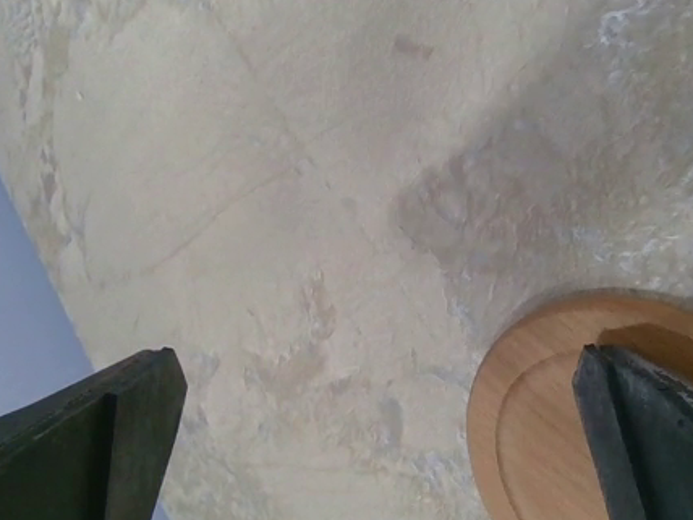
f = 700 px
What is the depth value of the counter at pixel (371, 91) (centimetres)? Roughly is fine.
That's 18 centimetres.
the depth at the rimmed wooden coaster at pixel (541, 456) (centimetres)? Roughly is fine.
17 centimetres.
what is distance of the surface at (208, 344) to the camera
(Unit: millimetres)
It's 284 millimetres away.
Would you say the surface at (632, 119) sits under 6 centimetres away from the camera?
No
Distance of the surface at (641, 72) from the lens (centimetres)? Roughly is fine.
It's about 13 centimetres away.
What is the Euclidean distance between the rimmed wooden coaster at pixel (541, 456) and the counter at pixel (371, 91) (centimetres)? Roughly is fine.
About 10 centimetres, straight-line.
